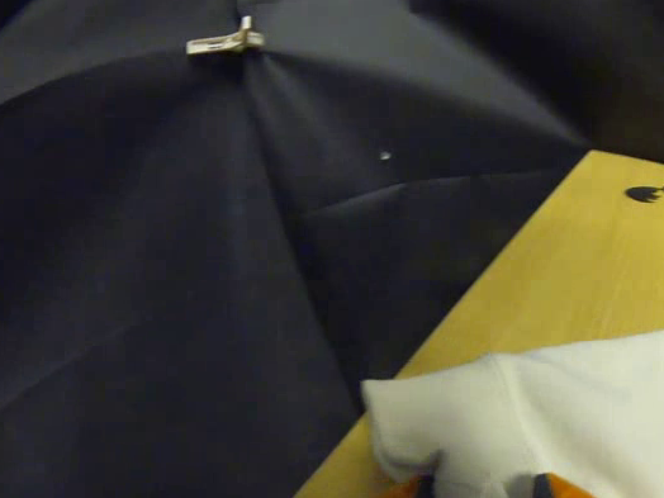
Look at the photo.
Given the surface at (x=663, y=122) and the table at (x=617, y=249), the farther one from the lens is the surface at (x=663, y=122).
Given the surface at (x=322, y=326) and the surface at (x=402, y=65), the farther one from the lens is the surface at (x=322, y=326).
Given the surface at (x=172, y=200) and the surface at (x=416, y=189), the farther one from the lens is the surface at (x=416, y=189).
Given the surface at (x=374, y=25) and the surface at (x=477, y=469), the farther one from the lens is the surface at (x=374, y=25).
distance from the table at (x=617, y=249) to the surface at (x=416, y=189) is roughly 32.2 centimetres
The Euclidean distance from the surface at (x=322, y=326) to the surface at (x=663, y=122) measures 55.5 centimetres.
